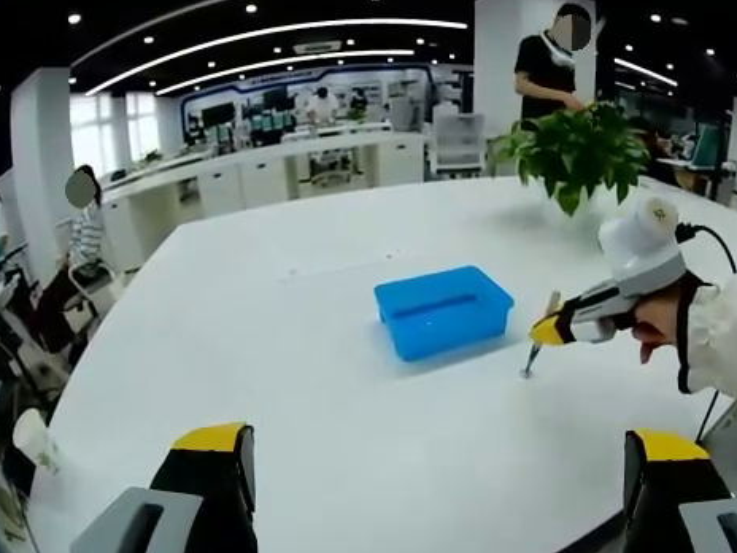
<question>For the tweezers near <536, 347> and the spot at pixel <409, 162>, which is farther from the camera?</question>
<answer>spot at pixel <409, 162></answer>
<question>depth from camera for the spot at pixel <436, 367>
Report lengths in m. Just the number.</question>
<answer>0.400</answer>
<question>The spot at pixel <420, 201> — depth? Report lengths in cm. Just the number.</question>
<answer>100.6</answer>
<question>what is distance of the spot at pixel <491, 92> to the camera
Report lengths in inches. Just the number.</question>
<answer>118.0</answer>
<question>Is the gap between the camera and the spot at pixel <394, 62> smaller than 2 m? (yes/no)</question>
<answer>No.</answer>
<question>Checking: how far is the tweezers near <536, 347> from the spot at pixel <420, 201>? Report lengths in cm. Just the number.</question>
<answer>73.8</answer>
